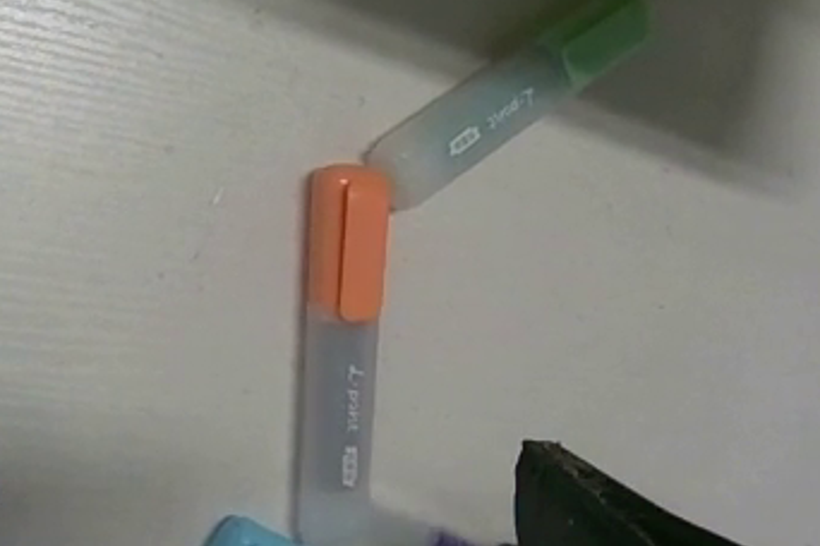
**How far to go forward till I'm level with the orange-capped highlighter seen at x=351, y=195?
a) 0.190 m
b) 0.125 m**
b)

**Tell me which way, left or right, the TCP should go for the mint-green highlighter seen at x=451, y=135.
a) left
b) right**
b)

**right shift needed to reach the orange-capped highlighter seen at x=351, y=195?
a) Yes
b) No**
a)

